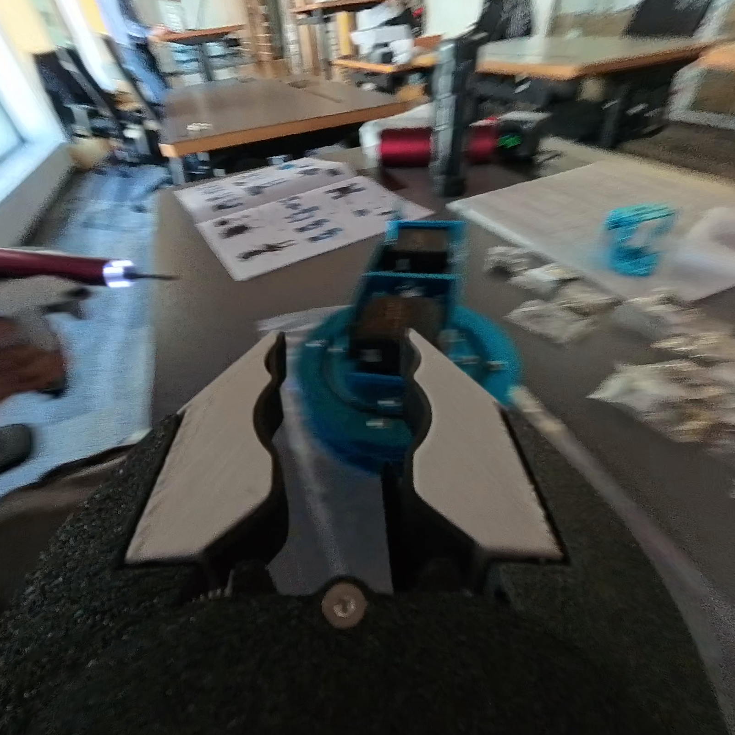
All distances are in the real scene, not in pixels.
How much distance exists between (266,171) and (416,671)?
83.6 cm

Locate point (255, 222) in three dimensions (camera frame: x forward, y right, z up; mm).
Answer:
(547, -171, 217)

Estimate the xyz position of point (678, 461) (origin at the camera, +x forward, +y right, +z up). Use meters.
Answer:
(0.233, 0.185, -0.057)

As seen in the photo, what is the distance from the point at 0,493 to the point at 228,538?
1567mm

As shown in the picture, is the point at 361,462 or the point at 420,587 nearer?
the point at 420,587

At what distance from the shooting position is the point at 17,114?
11.052ft

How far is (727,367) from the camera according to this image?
283 millimetres

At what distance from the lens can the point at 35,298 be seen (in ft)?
0.775

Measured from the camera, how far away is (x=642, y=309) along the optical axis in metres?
0.328

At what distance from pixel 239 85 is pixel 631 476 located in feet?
7.726

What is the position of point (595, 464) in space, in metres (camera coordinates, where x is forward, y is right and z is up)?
(0.235, 0.138, -0.060)

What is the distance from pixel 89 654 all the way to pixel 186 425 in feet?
0.151

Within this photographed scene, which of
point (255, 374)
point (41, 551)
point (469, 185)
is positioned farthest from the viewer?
point (469, 185)

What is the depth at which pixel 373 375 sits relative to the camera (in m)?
0.187

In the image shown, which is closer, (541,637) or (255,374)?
(541,637)

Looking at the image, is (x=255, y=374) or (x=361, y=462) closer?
(x=255, y=374)

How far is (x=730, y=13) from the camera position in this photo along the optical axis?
10.144 feet

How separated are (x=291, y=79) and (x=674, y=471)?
2244 mm

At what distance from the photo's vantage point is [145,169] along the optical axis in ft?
12.322

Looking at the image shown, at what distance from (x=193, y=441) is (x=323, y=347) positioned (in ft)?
0.458

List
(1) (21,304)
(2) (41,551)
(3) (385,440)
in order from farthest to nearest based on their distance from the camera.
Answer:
1. (2) (41,551)
2. (1) (21,304)
3. (3) (385,440)

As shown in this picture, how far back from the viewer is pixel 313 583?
0.194 metres

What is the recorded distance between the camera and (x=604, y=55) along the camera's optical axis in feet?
4.770
